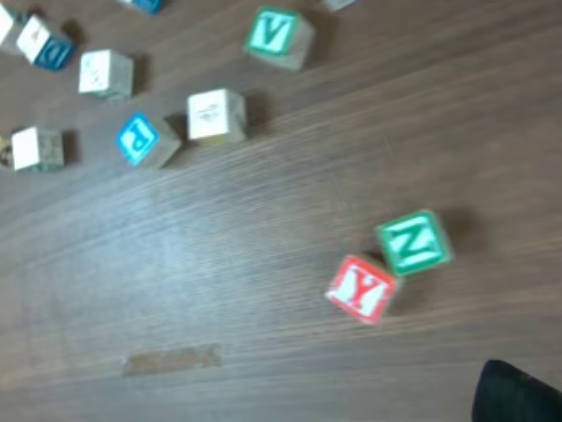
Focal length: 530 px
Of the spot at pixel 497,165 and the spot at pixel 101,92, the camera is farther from the spot at pixel 101,92.
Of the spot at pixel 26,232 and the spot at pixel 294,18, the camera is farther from the spot at pixel 26,232.
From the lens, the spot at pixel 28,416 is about 450 mm away.
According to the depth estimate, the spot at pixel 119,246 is 416 mm from the camera.
